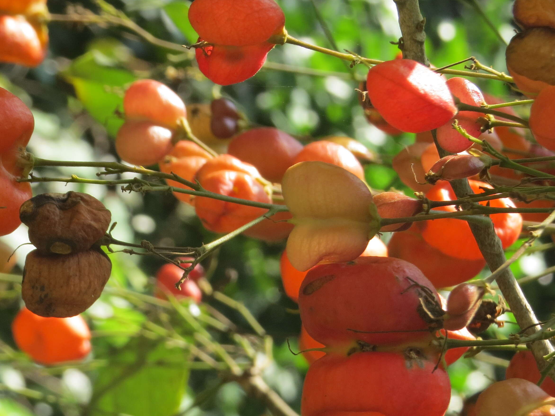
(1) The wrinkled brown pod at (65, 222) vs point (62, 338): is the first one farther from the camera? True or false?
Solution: False
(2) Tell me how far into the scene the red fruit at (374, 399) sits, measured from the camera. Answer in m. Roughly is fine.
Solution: Approx. 0.17 m
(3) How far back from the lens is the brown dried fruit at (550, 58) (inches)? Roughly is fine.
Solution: Approx. 6 in
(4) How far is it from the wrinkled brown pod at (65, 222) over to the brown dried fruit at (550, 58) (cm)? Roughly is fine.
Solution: Approx. 7 cm
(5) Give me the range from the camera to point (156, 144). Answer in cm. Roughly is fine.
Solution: Approx. 24 cm
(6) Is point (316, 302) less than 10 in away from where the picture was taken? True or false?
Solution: True
